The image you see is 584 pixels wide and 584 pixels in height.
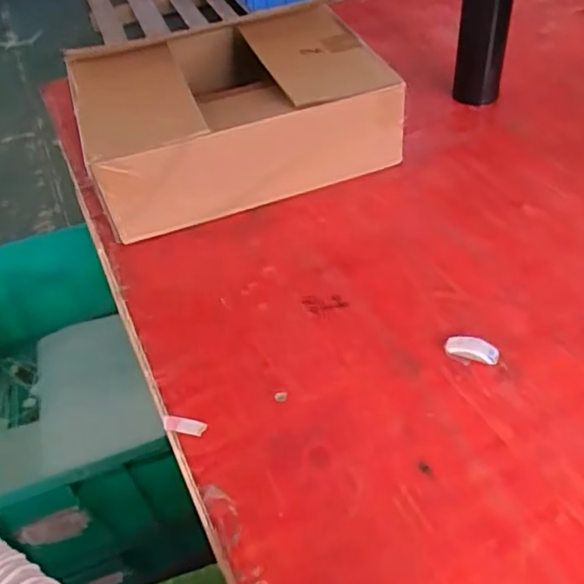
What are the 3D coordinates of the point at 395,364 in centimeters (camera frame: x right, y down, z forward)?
(9.1, 6.3, 53.9)

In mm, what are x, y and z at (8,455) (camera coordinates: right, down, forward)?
(-489, 282, 1080)

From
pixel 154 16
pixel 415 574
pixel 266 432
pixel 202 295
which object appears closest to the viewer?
pixel 415 574

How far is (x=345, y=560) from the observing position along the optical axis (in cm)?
42.5

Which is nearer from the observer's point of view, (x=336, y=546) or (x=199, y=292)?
(x=336, y=546)

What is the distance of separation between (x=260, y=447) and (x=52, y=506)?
0.462 m

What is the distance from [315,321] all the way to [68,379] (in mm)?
803

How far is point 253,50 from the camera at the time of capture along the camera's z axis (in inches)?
29.47

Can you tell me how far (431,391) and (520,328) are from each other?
0.106 meters

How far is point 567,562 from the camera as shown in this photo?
0.410 meters

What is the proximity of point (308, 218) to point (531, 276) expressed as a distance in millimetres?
245

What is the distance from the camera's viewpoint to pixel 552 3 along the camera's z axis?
3.341 ft

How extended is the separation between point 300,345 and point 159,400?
0.437 feet

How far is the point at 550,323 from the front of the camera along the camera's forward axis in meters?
0.549

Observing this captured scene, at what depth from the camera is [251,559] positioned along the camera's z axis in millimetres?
440

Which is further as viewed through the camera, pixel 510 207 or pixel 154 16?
pixel 154 16

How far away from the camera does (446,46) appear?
932mm

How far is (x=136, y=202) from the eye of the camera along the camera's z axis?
631 millimetres

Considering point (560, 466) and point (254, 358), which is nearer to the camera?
point (560, 466)

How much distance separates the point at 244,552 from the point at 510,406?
23.9 cm

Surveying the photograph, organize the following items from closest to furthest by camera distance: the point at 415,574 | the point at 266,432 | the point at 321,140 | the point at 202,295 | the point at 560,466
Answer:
the point at 415,574
the point at 560,466
the point at 266,432
the point at 202,295
the point at 321,140

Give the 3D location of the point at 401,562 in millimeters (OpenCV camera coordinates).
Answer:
(74, 184, 417)

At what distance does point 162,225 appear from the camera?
66.4 centimetres
